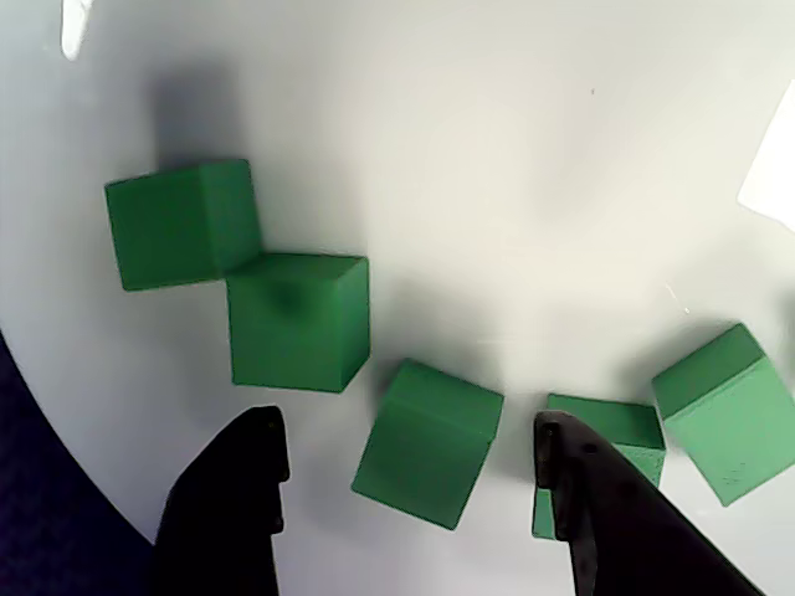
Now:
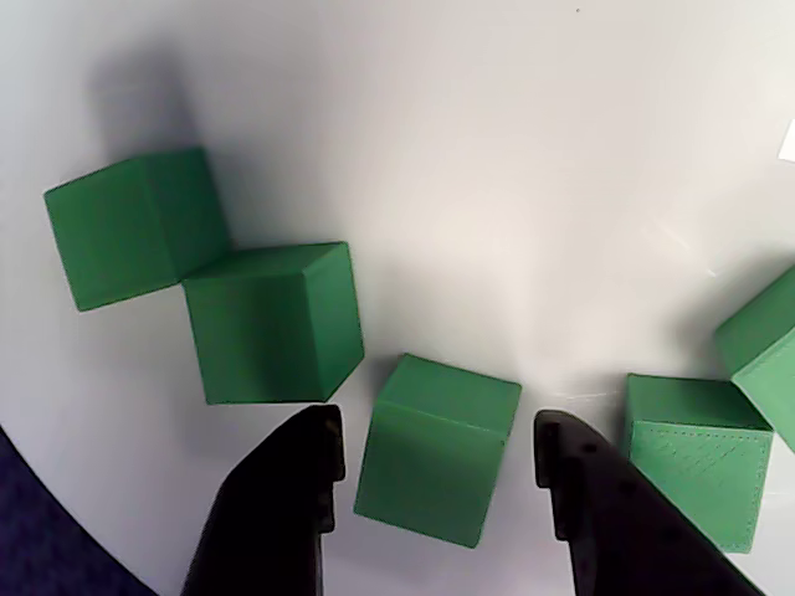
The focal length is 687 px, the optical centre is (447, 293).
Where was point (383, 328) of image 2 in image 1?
[388, 335]
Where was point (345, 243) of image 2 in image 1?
[366, 259]
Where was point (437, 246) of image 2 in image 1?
[444, 272]
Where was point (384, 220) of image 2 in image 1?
[402, 244]
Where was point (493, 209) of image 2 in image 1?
[495, 247]
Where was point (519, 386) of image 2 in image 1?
[502, 397]
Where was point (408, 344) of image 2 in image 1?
[409, 351]
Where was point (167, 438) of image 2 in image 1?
[179, 410]
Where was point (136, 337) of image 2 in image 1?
[163, 316]
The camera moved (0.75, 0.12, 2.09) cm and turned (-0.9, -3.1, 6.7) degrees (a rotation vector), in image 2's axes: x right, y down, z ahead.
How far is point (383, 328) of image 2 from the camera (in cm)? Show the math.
In image 1: (388, 335)
Lens distortion: small
Without the rotation = (388, 335) rotated by (0.9, 3.1, -6.7) degrees = (430, 328)
Parallax in x = 430 − 383 = 47 px
Pixels from centre = 430 − 447 = -17 px
Depth = (focal length × move right − pixels from centre × move ahead) ÷ parallax = (687 × 0.75 − (-17) × 2.09) ÷ 47 = (515.25 − (-35.53)) ÷ 47 = 550.78 ÷ 47 = 11.7 cm
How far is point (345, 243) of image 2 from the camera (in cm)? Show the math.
In image 1: (366, 259)
Lens distortion: small
Without the rotation = (366, 259) rotated by (0.9, 3.1, -6.7) degrees = (399, 256)
Parallax in x = 399 − 345 = 54 px
Pixels from centre = 399 − 447 = -48 px
Depth = (focal length × move right − pixels from centre × move ahead) ÷ parallax = (687 × 0.75 − (-48) × 2.09) ÷ 54 = (515.25 − (-100.32)) ÷ 54 = 615.57 ÷ 54 = 11.4 cm
